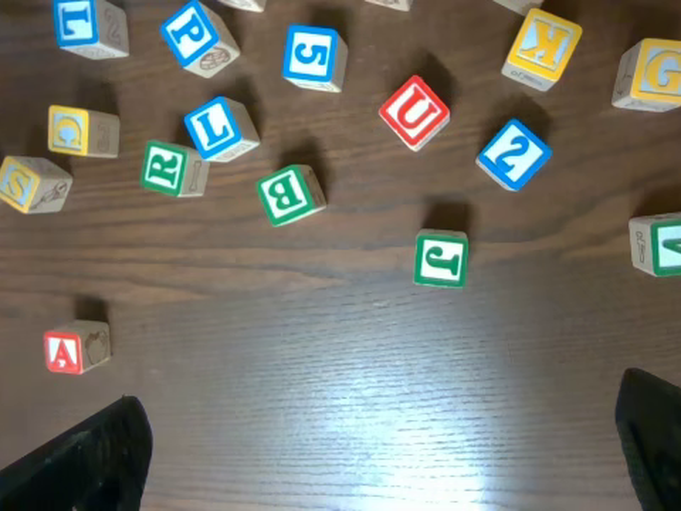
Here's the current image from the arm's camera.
tool-frame up/down offset to the block at 660,64 ... Up by 6.2 cm.
the block at 660,64 side relative to gripper (left/right) ... Right.
forward distance from the gripper tips along the gripper's axis to the block at 660,64 ... 18.5 cm.
